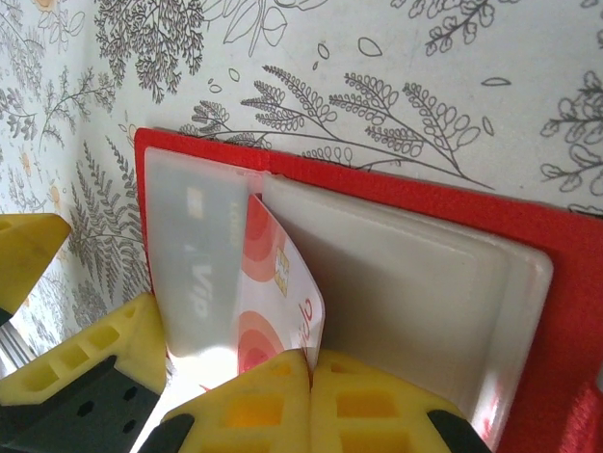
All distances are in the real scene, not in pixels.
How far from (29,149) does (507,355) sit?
1.040ft

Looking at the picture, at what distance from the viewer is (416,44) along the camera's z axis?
7.8cm

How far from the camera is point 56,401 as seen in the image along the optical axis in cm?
12.4

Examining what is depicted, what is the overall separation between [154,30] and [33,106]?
0.16 m

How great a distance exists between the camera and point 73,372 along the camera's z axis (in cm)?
13.3

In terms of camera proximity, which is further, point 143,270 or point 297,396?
point 143,270

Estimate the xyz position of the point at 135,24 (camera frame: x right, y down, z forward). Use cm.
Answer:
(-6.5, -7.9, 14.7)

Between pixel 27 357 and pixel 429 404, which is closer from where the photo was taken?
pixel 429 404

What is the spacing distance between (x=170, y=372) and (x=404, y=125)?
0.537 ft

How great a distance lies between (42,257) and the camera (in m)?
0.22

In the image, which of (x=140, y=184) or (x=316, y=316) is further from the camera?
(x=140, y=184)

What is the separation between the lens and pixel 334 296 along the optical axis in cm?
10.0

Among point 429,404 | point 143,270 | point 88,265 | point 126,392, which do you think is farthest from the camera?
point 88,265

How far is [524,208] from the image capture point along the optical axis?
0.07 meters

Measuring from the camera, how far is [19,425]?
11.7cm

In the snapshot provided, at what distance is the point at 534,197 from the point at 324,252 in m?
0.05

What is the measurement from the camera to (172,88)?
0.453ft

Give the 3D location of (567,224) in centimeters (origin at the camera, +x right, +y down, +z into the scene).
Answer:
(4.6, 0.0, 6.4)

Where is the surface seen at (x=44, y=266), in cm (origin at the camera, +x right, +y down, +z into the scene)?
(-15.3, 2.4, 22.4)

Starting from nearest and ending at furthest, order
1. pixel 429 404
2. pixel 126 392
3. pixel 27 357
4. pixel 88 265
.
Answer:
1. pixel 429 404
2. pixel 126 392
3. pixel 88 265
4. pixel 27 357

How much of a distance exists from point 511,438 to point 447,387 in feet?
0.05

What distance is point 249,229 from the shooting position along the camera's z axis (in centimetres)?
11.8

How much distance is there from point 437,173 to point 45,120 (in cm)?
25.0
